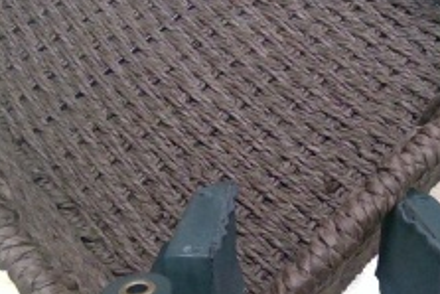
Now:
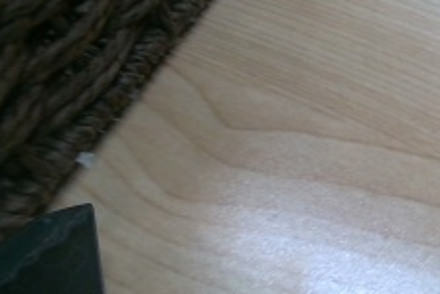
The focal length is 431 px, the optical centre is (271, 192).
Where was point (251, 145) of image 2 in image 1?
hidden
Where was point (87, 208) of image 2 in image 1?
on the gripper
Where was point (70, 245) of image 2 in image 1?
on the gripper
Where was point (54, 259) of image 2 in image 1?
on the gripper
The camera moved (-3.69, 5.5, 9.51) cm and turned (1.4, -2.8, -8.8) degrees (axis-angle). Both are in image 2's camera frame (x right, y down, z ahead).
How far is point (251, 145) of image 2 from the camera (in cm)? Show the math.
Match in image 1: hidden, so can't triangulate
Depth ≈ 11.5 cm
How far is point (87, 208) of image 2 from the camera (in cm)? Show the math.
Match in image 1: it moves with the camera, so can't triangulate
Depth ≈ 8.1 cm
